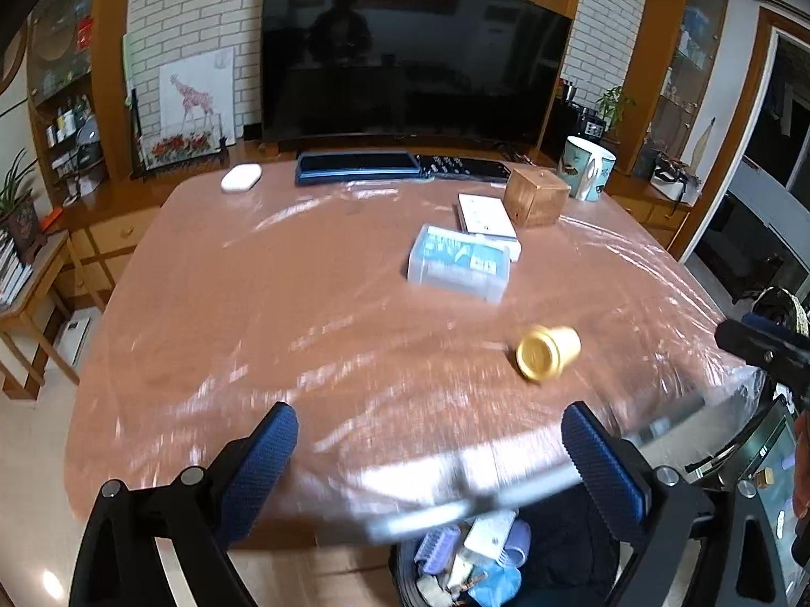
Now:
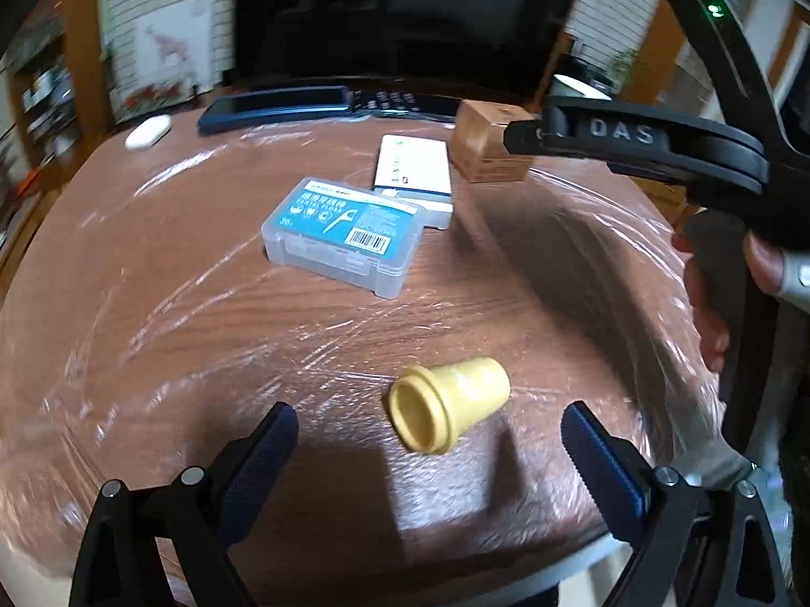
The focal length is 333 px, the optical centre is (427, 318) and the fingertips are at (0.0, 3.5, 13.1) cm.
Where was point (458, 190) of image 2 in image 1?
[516, 234]
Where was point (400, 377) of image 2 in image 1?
[526, 336]
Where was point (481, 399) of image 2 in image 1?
[568, 350]
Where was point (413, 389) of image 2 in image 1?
[536, 340]
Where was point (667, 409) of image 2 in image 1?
[673, 364]
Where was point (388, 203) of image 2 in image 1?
[486, 244]
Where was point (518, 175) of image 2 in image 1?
[551, 221]
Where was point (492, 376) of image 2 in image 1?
[571, 336]
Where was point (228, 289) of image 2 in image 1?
[382, 298]
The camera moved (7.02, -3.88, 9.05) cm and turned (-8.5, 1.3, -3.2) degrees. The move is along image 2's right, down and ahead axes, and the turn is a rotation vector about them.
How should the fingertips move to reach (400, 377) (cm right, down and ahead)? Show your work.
Same point in image 1: (526, 336)
Lens distortion: small
Without the rotation = (526, 336) rotated by (8.5, -1.3, 3.2) degrees = (518, 292)
Disparity in x = 518 − 400 = 118 px
Pixels from centre = 518 − 427 = 91 px
Depth = (focal length × move right − pixels from centre × move ahead) / disparity = (333 × 7.02 − 91 × 9.05) / 118 = (2337.66 − 823.55) / 118 = 1514.11 / 118 = 12.8 cm
Right of the camera = (x − centre x) × depth / focal length = (400 − 427) × 12.8 / 333 = -1.0 cm
Down from the camera = (y − centre y) × depth / focal length = (377 − 318) × 12.8 / 333 = 2.3 cm
From the fingertips = (right, down, depth) − fingertips = (-1.0, 2.3, 12.8) − (0.0, 3.5, 13.1) = (-1.0, -1.2, -0.3) cm
Between the fingers? maybe
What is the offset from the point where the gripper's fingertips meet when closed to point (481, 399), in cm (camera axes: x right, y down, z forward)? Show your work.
Same point in image 1: (568, 350)
Lens distortion: small
Without the rotation = (568, 350) rotated by (8.5, -1.3, 3.2) degrees = (558, 308)
Disparity in y = 308 − 399 = -91 px
Pixels from centre = 308 − 318 = -10 px
Depth = (focal length × move down − pixels from centre × move ahead) / disparity = (333 × (-3.88) − (-10) × 9.05) / (-91) = (-1292.04 − (-90.5)) / (-91) = -1201.54 / (-91) = 13.2 cm
Right of the camera = (x − centre x) × depth / focal length = (481 − 427) × 13.2 / 333 = 2.1 cm
Down from the camera = (y − centre y) × depth / focal length = (399 − 318) × 13.2 / 333 = 3.2 cm
From the fingertips = (right, down, depth) − fingertips = (2.1, 3.2, 13.2) − (0.0, 3.5, 13.1) = (2.1, -0.3, 0.1) cm
Between the fingers? maybe
